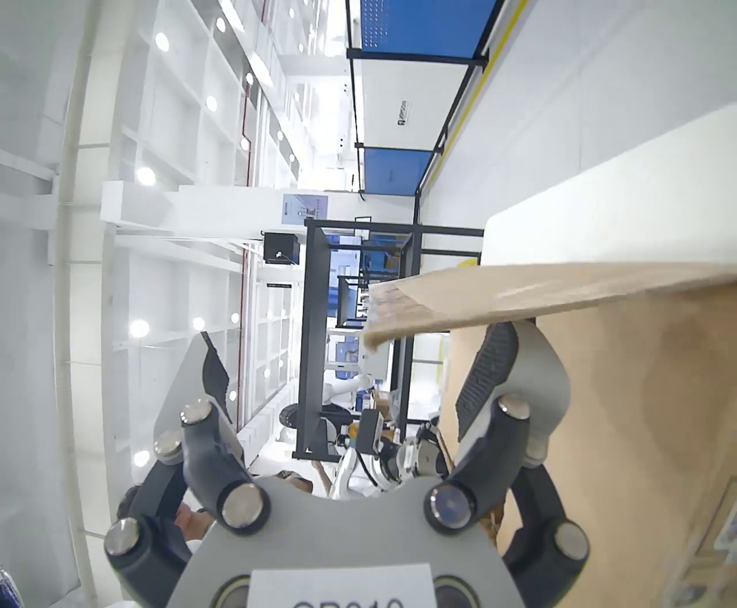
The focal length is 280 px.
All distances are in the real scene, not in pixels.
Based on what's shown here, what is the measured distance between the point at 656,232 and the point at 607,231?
0.215ft

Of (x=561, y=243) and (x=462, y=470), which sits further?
(x=561, y=243)

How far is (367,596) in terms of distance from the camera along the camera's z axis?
4.6 centimetres

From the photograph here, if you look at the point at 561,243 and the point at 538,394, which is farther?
the point at 561,243

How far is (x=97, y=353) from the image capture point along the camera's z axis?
3099 millimetres

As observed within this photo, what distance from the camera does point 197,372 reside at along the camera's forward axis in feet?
0.29

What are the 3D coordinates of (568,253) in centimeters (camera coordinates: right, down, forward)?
(28.6, -6.9, 38.8)

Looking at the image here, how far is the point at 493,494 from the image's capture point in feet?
0.20

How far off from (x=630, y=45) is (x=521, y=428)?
158.7 centimetres

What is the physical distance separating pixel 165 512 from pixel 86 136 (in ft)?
13.67

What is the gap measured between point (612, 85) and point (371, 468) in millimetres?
1583

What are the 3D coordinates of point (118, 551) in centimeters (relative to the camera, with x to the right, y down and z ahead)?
(-5.3, 5.2, 5.3)

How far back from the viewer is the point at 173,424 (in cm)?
7.8

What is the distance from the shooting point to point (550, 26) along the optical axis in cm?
138.3

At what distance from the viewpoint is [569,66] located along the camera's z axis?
1.26 m

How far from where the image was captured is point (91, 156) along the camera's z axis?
265.1 cm

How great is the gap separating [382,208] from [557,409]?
13.990 ft

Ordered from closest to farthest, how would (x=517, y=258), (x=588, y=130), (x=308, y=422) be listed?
(x=517, y=258), (x=308, y=422), (x=588, y=130)

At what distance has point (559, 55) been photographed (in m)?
1.33

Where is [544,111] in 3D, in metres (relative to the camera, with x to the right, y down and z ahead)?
(0.992, -1.069, 1.476)

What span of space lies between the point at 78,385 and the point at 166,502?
461.3cm

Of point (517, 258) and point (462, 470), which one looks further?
point (517, 258)

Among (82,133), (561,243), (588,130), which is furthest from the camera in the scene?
(82,133)
